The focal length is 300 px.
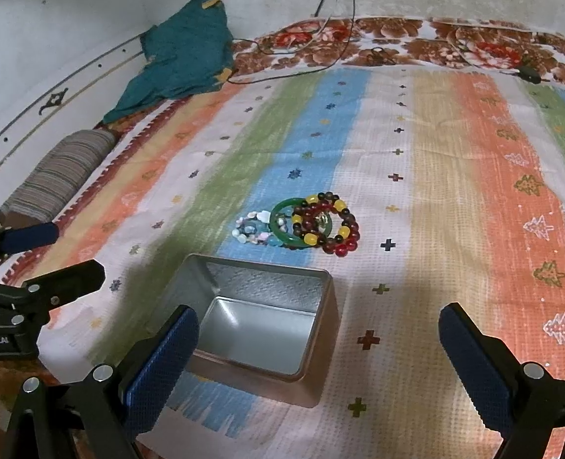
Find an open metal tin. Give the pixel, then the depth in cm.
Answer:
(260, 324), 28.1 cm

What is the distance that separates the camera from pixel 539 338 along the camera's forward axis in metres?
0.183

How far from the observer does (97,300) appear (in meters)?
0.353

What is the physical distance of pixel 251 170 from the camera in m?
0.468

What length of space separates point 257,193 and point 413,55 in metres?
0.628

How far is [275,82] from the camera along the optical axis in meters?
0.732

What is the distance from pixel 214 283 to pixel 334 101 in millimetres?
454

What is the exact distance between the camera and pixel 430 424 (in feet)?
0.551

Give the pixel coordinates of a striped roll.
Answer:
(58, 180)

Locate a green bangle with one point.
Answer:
(285, 223)

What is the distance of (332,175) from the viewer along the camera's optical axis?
1.342 ft

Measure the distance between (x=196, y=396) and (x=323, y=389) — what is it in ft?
0.366

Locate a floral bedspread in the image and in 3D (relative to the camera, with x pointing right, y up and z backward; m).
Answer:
[472, 43], at (0.531, 0.551, -0.628)

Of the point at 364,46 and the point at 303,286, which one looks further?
the point at 364,46

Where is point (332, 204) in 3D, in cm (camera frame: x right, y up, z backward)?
(5.9, 2.9, -35.2)

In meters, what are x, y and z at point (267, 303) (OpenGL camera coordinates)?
(-0.015, -0.073, -0.293)

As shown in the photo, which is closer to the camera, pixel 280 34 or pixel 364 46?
pixel 364 46

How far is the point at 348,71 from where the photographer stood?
0.680 meters

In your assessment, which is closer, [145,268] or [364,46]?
[145,268]

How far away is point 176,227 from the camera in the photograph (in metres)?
0.414

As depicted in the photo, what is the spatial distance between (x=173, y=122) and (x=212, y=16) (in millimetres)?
598

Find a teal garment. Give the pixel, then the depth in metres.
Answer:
(187,48), 0.897 metres
